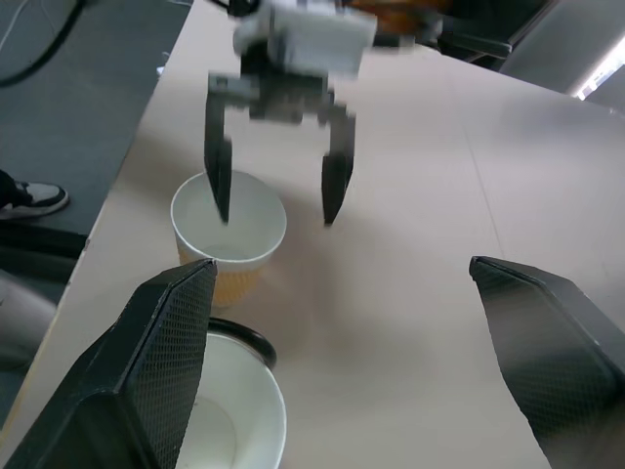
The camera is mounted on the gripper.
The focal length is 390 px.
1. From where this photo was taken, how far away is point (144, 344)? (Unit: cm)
6.2
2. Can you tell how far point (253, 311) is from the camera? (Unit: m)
0.288
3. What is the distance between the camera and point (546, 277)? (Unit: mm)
78
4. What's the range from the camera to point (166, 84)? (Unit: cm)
40.5
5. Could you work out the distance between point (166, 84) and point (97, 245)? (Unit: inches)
8.1
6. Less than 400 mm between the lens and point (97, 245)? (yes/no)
yes
